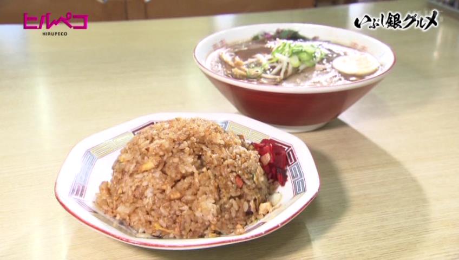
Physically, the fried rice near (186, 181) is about 15 centimeters in length.
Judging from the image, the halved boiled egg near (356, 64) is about 5 centimeters long.
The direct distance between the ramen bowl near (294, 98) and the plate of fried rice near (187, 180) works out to 17 centimeters.
